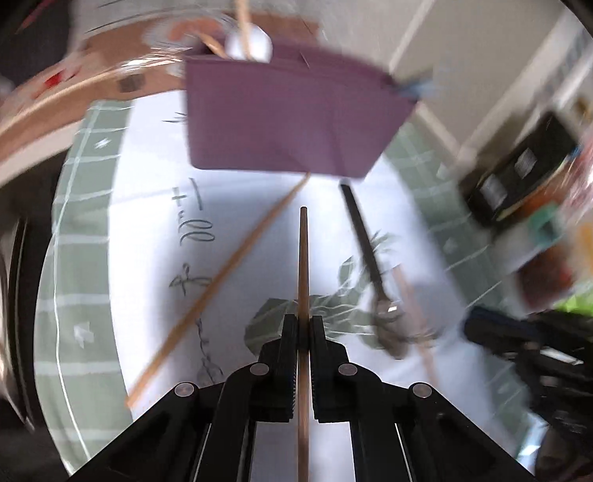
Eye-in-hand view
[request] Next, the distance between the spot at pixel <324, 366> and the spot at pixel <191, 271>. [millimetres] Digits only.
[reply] 118
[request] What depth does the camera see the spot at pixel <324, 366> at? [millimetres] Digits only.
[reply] 79
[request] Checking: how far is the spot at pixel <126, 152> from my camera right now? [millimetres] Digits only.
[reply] 187
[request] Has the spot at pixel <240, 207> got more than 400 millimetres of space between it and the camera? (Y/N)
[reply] N
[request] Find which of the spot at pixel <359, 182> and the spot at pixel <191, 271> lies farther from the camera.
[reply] spot at pixel <359, 182>
